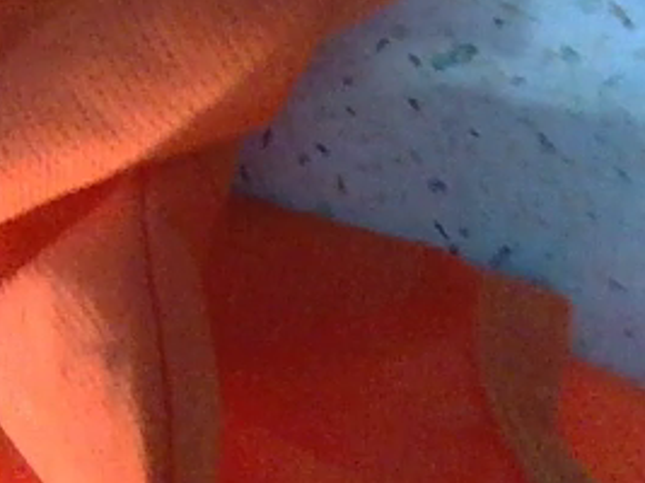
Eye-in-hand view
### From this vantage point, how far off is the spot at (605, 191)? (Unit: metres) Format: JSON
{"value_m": 0.155}

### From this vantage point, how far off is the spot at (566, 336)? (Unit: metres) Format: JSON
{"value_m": 0.155}

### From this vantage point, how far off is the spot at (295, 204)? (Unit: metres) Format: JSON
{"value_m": 0.163}

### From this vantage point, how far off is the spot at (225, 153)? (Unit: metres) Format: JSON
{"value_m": 0.143}

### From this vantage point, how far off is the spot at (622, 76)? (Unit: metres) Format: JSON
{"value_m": 0.150}

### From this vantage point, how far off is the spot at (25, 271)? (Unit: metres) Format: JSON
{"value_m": 0.124}

